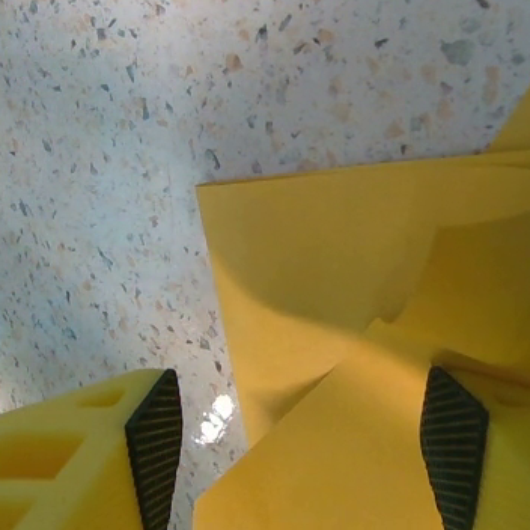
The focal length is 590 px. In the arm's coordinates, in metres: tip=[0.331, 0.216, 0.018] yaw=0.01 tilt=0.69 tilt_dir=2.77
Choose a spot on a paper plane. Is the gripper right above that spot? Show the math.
Paper plane: at (417, 250)
Spot straight below the gripper: (344, 369)
Offset right in the image ≈ 0.014 m
Offset up in the image ≈ 0.025 m
Image right, in the arm's axes = (cos(yaw), sin(yaw)) = (cos(0.01), sin(0.01)) = (1.000, 0.010)
Image up, in the arm's axes = (-sin(yaw), cos(yaw)) = (-0.010, 1.000)
Move = offset right × image right + offset up × image up = 0.014 × (1.000, 0.010) + 0.025 × (-0.010, 1.000) = (0.014, 0.025) m
New position = tip + move = (0.331, 0.216) + (0.014, 0.025) = (0.345, 0.241) m
Length of the move = √(0.014² + 0.025²) = 0.029 m
Lined up (within 0.02 m)? 0.029 ≥ 0.02, so no
